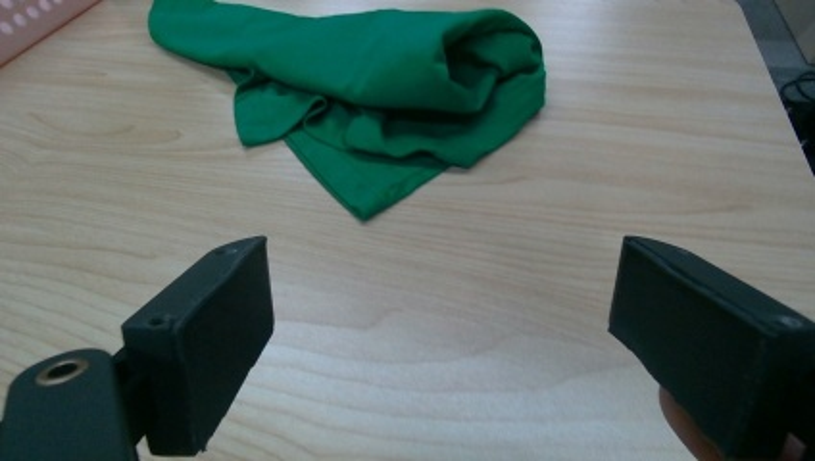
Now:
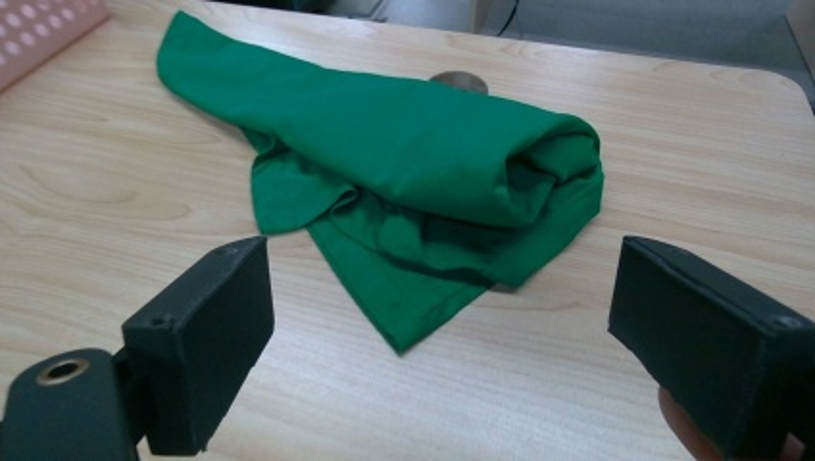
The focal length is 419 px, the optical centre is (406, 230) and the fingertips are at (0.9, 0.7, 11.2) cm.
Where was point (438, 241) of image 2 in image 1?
[398, 135]
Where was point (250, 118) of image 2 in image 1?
[231, 53]
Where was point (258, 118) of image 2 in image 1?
[237, 52]
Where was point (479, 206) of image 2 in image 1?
[425, 86]
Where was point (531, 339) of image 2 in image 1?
[481, 205]
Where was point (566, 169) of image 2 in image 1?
[506, 61]
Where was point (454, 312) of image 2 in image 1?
[412, 189]
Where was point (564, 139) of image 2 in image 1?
[502, 34]
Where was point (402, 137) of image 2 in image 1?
[361, 47]
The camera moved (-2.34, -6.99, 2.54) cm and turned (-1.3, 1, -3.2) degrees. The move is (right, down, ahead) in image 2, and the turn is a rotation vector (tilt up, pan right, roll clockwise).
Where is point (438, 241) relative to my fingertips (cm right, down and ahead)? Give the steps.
Same point in image 1: (398, 135)
Lens distortion: small
Without the rotation = (398, 135) rotated by (1.3, -1, 3.2) degrees = (396, 124)
Disparity in y = 124 - 241 = -117 px
Pixels from centre = 124 - 230 = -106 px
Depth = (focal length * move down - pixels from centre * move ahead) / disparity = (419 * (-6.99) - (-106) * 2.54) / (-117) = (-2928.81 - (-269.24)) / (-117) = -2659.57 / (-117) = 22.7 cm
Right of the camera = (x - centre x) * depth / focal length = (438 - 406) * 22.7 / 419 = 1.7 cm
Down from the camera = (y - centre y) * depth / focal length = (241 - 230) * 22.7 / 419 = 0.6 cm
From the fingertips = (right, down, depth) - fingertips = (1.7, 0.6, 22.7) - (0.9, 0.7, 11.2) = (0.8, -0.1, 11.5) cm
Between the fingers? no
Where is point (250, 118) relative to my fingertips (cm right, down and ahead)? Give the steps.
Same point in image 1: (231, 53)
Lens distortion: small
Without the rotation = (231, 53) rotated by (1.3, -1, 3.2) degrees = (231, 30)
Disparity in y = 30 - 118 = -88 px
Pixels from centre = 30 - 230 = -200 px
Depth = (focal length * move down - pixels from centre * move ahead) / disparity = (419 * (-6.99) - (-200) * 2.54) / (-88) = (-2928.81 - (-508)) / (-88) = -2420.81 / (-88) = 27.5 cm
Right of the camera = (x - centre x) * depth / focal length = (250 - 406) * 27.5 / 419 = -10.2 cm
Down from the camera = (y - centre y) * depth / focal length = (118 - 230) * 27.5 / 419 = -7.4 cm
From the fingertips = (right, down, depth) - fingertips = (-10.2, -7.4, 27.5) - (0.9, 0.7, 11.2) = (-11.1, -8.1, 16.3) cm
Between the fingers? no
